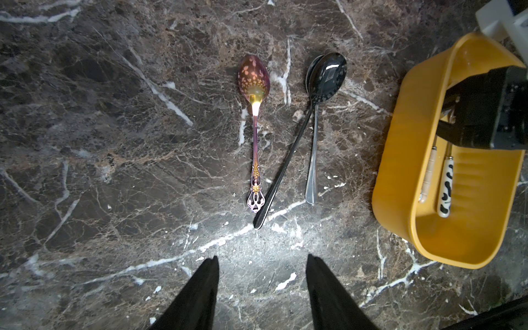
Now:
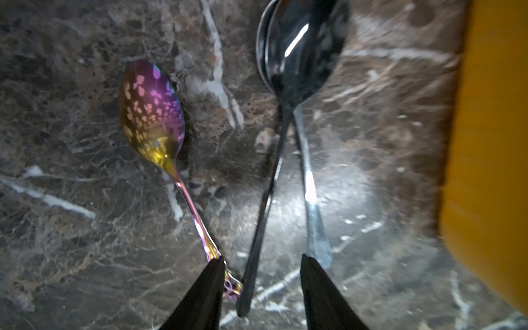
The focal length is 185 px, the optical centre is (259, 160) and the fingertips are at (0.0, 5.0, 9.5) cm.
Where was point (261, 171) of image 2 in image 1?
[292, 131]
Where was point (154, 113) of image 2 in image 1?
[256, 80]
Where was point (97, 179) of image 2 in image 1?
[205, 103]
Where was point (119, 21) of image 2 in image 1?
[250, 36]
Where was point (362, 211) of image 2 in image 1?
[336, 173]
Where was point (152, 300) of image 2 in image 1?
[200, 199]
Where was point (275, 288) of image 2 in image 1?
[281, 213]
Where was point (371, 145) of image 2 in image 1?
[344, 136]
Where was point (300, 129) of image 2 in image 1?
[315, 116]
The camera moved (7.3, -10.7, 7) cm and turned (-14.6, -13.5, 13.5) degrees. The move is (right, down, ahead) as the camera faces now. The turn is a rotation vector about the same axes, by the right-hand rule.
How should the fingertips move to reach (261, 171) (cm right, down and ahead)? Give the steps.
Same point in image 1: (292, 131)
Lens distortion: small
With the camera's turn undone = (292, 131) rotated by (14.6, 13.5, -13.5) degrees = (329, 62)
Shift in y = 62 - 171 = -109 px
Pixels from centre = 62 - 160 = -98 px
Depth = (focal length * move down - pixels from centre * move ahead) / shift = (185 * (-10.7) - (-98) * 7) / (-109) = (-1979.5 - (-686)) / (-109) = -1293.5 / (-109) = 11.9 cm
Right of the camera = (x - centre x) * depth / focal length = (261 - 259) * 11.9 / 185 = 0.1 cm
Down from the camera = (y - centre y) * depth / focal length = (171 - 160) * 11.9 / 185 = 0.7 cm
From the fingertips = (right, down, depth) - fingertips = (0.1, 0.7, 11.9) - (0.0, 5.0, 9.5) = (0.1, -4.3, 2.4) cm
If I closed now, would that point be between the fingertips? no
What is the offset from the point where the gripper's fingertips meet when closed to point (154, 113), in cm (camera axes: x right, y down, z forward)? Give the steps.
Same point in image 1: (256, 80)
Lens distortion: small
With the camera's turn undone = (256, 80) rotated by (14.6, 13.5, -13.5) degrees = (275, 12)
Shift in x = 275 - 154 = 121 px
Pixels from centre = 275 - 259 = 16 px
Depth = (focal length * move right - pixels from centre * move ahead) / shift = (185 * 7.3 - 16 * 7) / 121 = (1350.5 - 112) / 121 = 1238.5 / 121 = 10.2 cm
Right of the camera: about -5.8 cm
Down from the camera: about -2.4 cm
From the fingertips = (right, down, depth) - fingertips = (-5.8, -2.4, 10.2) - (0.0, 5.0, 9.5) = (-5.8, -7.4, 0.7) cm
If I closed now, would that point be between the fingertips? no
